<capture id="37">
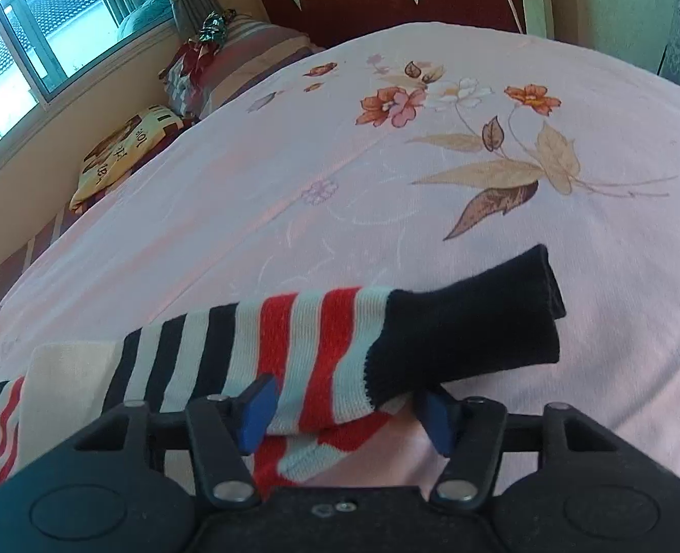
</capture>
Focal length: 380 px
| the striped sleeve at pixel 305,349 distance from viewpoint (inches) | 7.0 |
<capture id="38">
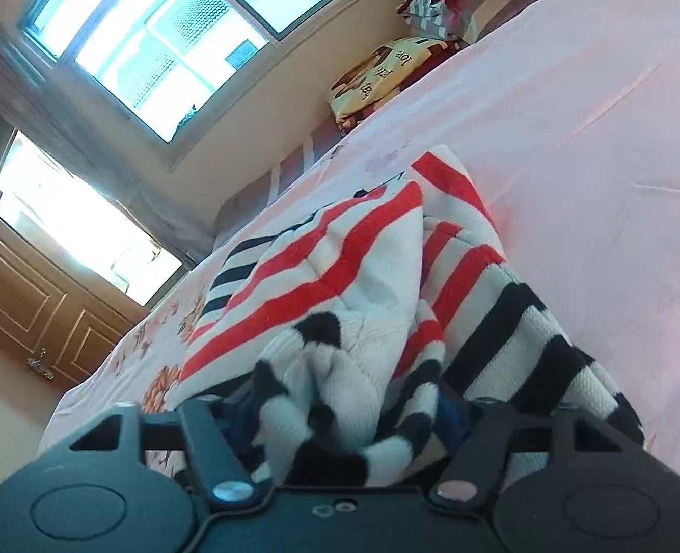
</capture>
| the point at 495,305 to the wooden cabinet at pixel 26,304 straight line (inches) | 102.5 |
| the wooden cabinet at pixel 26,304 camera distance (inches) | 69.7 |
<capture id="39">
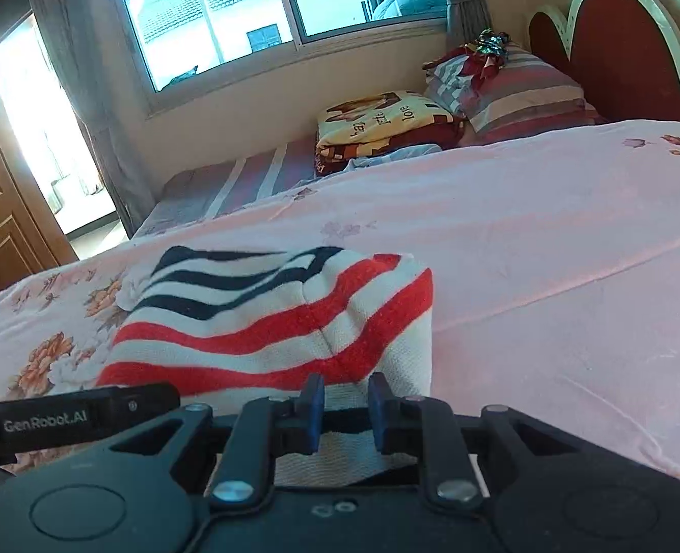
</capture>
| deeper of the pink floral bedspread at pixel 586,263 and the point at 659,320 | pink floral bedspread at pixel 586,263 |
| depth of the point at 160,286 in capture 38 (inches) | 136.0 |
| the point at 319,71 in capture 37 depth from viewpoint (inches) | 15.7 |
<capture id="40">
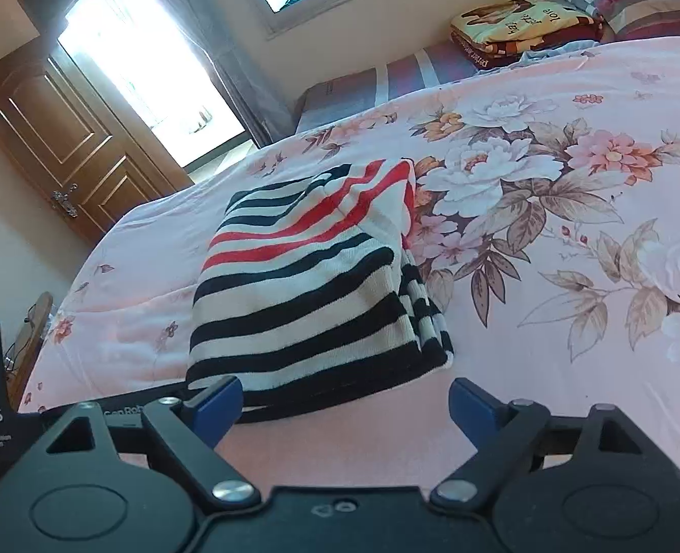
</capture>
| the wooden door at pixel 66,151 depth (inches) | 66.1 |
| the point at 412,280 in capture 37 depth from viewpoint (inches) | 7.3 |
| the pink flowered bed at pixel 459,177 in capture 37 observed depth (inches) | 8.7 |
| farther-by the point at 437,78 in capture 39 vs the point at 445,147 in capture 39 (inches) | 7.5 |
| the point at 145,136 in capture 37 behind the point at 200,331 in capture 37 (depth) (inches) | 33.6 |
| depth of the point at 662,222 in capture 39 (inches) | 9.8 |
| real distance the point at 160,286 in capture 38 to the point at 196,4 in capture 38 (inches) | 104.3 |
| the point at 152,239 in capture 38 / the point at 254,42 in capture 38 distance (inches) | 48.2 |
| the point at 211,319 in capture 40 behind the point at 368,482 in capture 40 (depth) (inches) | 4.0 |
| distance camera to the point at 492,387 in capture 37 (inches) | 5.5 |
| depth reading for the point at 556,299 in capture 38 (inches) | 6.2 |
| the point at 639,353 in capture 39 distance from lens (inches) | 6.8 |
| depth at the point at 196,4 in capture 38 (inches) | 61.0 |
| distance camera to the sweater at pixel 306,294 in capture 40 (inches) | 11.2 |
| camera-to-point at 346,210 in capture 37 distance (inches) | 9.2 |
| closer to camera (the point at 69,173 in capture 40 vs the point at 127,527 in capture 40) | point at 127,527 in capture 40 |
